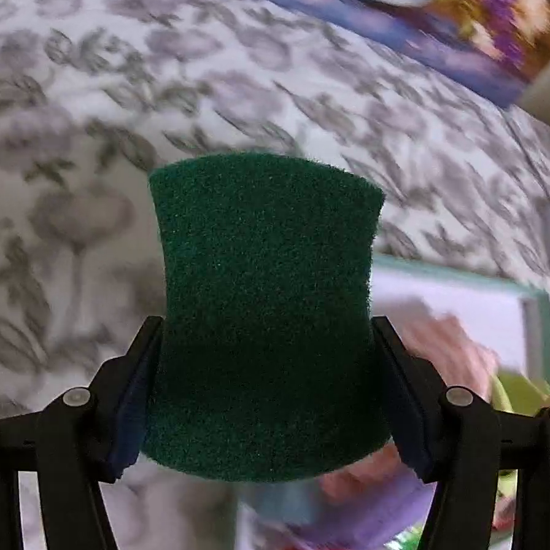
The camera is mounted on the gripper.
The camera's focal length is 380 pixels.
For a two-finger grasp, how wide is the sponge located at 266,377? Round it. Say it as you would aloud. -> six centimetres
